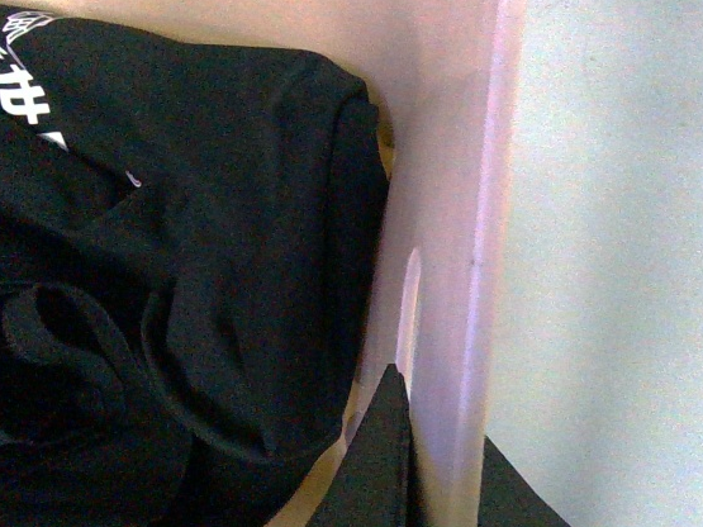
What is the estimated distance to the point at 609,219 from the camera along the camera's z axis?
14.98 inches

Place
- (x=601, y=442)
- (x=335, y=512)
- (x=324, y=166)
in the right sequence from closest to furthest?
1. (x=335, y=512)
2. (x=324, y=166)
3. (x=601, y=442)

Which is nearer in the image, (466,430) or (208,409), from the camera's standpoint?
(466,430)

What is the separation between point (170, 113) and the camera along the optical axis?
20.5 centimetres

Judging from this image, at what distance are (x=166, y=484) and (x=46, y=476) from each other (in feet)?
0.184

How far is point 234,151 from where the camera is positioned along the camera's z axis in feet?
0.656

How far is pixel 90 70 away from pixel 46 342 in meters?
0.121

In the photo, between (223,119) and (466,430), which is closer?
(466,430)

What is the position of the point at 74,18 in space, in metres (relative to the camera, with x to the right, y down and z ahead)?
(-0.121, -0.107, 0.219)

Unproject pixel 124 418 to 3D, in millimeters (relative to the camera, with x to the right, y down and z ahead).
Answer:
(-108, 74, 239)

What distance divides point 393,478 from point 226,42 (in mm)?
197

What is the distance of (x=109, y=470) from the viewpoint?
234mm

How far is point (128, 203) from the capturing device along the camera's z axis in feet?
0.701

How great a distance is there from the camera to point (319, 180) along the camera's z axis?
192 millimetres

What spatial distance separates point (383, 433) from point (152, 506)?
199 millimetres

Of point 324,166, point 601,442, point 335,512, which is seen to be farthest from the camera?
point 601,442

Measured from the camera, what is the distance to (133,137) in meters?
0.212

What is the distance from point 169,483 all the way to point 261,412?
0.266ft

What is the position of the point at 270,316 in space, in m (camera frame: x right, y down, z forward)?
(-0.031, 0.020, 0.191)

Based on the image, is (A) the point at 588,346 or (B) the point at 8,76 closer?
(B) the point at 8,76

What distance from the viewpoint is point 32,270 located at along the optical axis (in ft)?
0.767

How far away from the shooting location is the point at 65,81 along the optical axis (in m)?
0.213

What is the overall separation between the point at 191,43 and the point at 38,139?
84 millimetres
